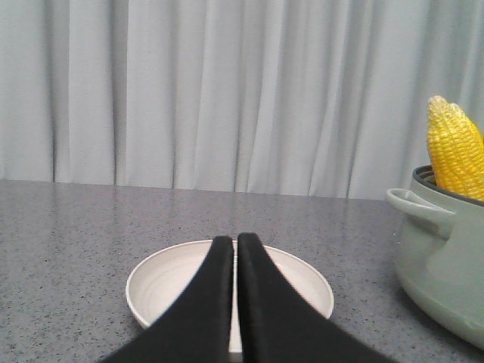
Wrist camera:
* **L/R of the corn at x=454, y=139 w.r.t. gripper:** Right.
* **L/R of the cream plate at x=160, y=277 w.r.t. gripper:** Left.
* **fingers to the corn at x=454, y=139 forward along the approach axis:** 23 centimetres.
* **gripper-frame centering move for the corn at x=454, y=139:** Right by 21 centimetres, then down by 3 centimetres.
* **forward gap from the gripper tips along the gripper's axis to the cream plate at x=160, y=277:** 22 centimetres.
